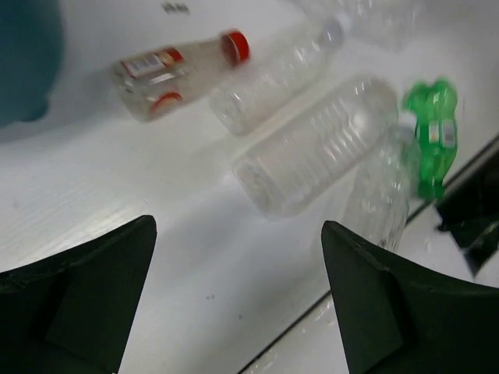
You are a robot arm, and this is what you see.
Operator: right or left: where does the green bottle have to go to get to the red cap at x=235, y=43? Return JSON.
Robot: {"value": "left"}
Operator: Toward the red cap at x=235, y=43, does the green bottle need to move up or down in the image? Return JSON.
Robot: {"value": "up"}
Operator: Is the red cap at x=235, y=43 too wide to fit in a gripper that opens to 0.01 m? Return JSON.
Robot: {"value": true}
